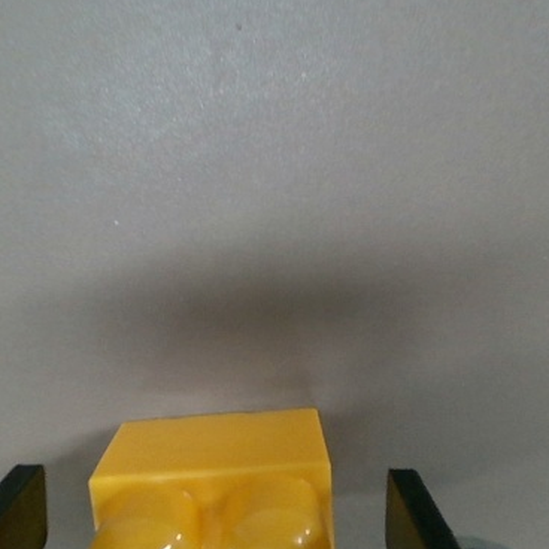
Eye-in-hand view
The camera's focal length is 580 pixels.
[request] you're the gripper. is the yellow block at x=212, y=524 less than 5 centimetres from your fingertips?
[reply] yes
